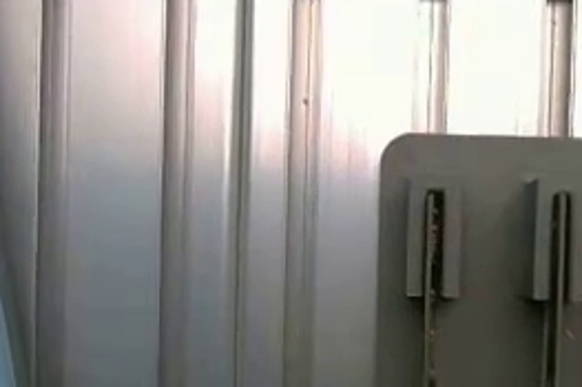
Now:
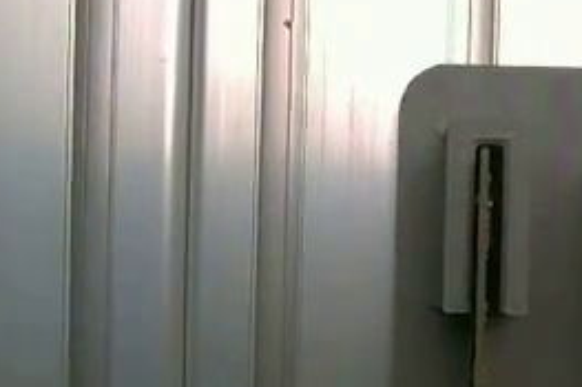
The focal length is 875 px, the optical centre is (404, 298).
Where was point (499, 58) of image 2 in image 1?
[447, 125]
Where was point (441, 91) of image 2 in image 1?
[406, 152]
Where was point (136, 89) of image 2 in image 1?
[205, 147]
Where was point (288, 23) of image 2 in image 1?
[306, 100]
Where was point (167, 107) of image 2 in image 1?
[225, 159]
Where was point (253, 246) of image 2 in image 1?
[282, 253]
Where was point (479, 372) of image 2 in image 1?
[428, 333]
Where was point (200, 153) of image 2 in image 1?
[247, 192]
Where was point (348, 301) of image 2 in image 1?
[346, 289]
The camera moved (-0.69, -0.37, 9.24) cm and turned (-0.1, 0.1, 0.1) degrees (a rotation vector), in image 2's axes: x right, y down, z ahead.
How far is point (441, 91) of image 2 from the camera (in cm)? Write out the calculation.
Match in image 1: (406, 152)
Lens distortion: small
Without the rotation = (406, 152) rotated by (0.1, -0.1, -0.1) degrees = (404, 150)
Shift in y = 150 - 91 = 59 px
Pixels from centre = 150 - 298 = -148 px
Depth = (focal length * move down - pixels from centre * move ahead) / shift = (875 * (-0.37) - (-148) * 9.24) / 59 = (-323.75 - (-1367.52)) / 59 = 1043.77 / 59 = 17.7 cm
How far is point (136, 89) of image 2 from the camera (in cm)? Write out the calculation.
Match in image 1: (205, 147)
Lens distortion: small
Without the rotation = (205, 147) rotated by (0.1, -0.1, -0.1) degrees = (203, 146)
Shift in x = 203 - 136 = 67 px
Pixels from centre = 203 - 404 = -201 px
Depth = (focal length * move right - pixels from centre * move ahead) / shift = (875 * (-0.69) - (-201) * 9.24) / 67 = (-603.75 - (-1857.24)) / 67 = 1253.49 / 67 = 18.7 cm
